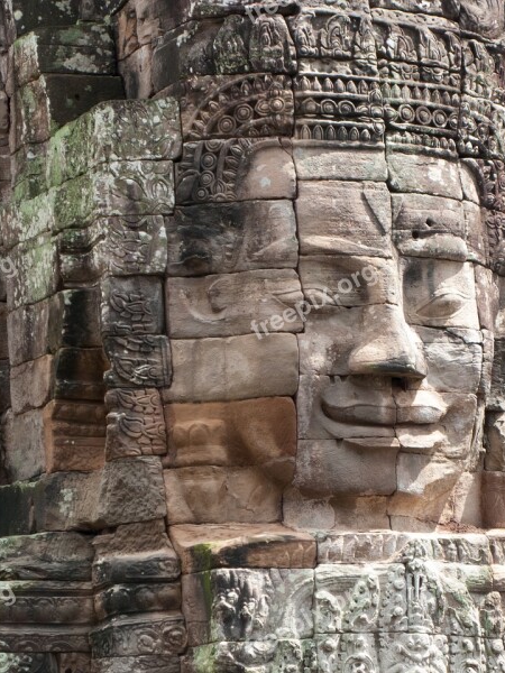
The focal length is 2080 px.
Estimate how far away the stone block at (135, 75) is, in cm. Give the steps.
Opposite edges: (142, 45), (142, 98)
True size ≈ 32.4 cm
Apparent size = 98 − 45 = 53 px
Distance = focal length × true size ÷ apparent size = 2080 × 32.4 ÷ 53 = 1271.5 cm
